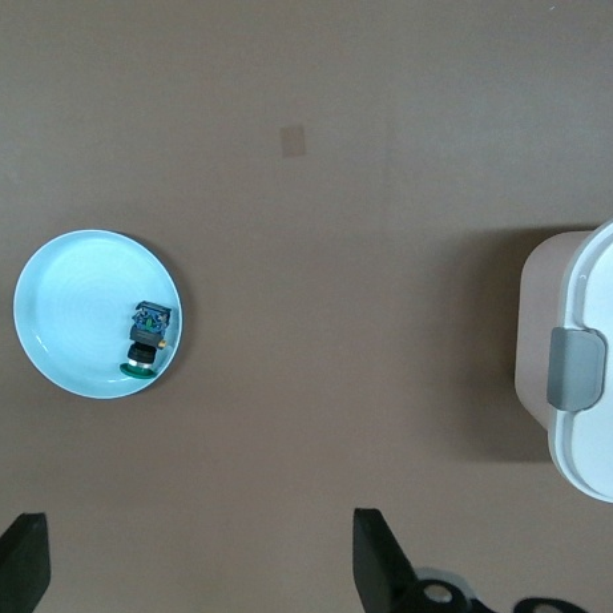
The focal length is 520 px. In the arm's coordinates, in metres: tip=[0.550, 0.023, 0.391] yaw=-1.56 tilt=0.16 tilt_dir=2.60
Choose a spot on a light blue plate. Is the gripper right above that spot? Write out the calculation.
Light blue plate: pixel (83, 285)
Where the gripper would land: (258, 299)
Error right in the picture ≈ -0.191 m
Error up in the picture ≈ 0.018 m
Picture right, in the arm's axes = (cos(yaw), sin(yaw)) = (cos(-1.56), sin(-1.56)) = (0.011, -1.000)
Picture up, in the arm's axes = (-sin(yaw), cos(yaw)) = (1.000, 0.011)
Move = error right × picture right + error up × picture up = -0.191 × (0.011, -1.000) + 0.018 × (1.000, 0.011) = (0.016, 0.191) m
Target = tip + move = (0.550, 0.023) + (0.016, 0.191) = (0.566, 0.214) m
Distance to move = √(0.016² + 0.191²) = 0.192 m
Lined up (within 0.02 m)? 0.192 ≥ 0.02, so no
